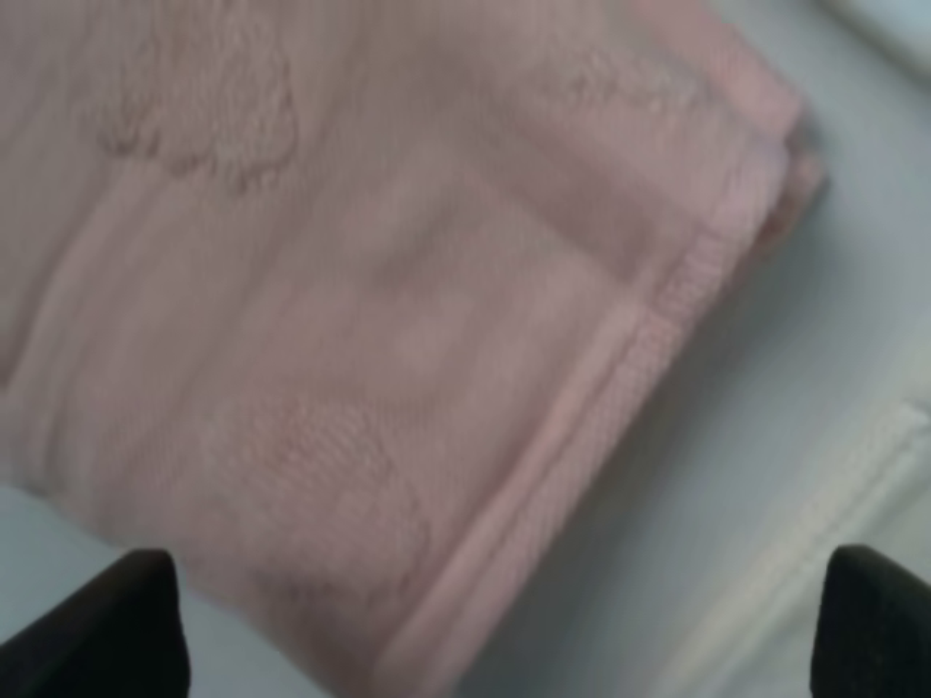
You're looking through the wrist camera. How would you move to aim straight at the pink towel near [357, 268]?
left: 2.2 cm, up: 3.2 cm
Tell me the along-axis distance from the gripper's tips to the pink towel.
roughly 4.2 cm
